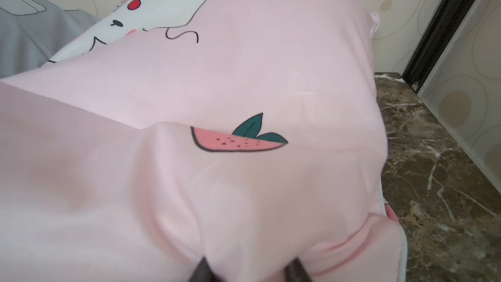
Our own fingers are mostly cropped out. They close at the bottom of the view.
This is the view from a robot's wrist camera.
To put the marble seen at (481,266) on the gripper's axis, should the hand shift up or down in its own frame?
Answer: down
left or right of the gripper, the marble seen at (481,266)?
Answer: right
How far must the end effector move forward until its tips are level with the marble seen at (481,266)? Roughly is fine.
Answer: 0.06 m
